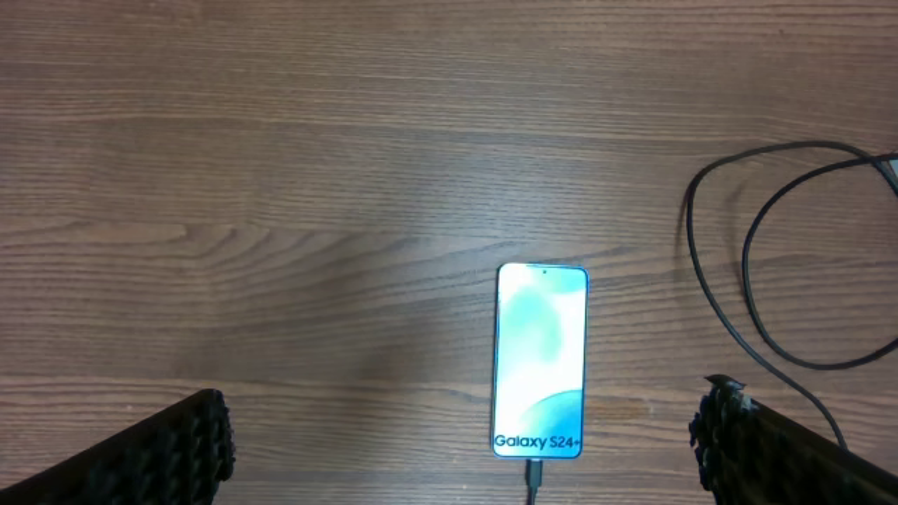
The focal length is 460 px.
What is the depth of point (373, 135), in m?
0.380
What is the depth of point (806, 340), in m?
0.400
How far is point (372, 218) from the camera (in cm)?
37.6
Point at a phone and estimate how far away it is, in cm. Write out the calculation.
Position in the image: (540, 300)
Opposite edges: (536, 458), (543, 265)
Size in the image = sqrt((543 - 536)**2 + (458 - 265)**2) = 193 px
Physical size ~ 15.7 cm
Depth = focal length * physical size / size in the image = 460 * 15.7 / 193 = 37.4 cm
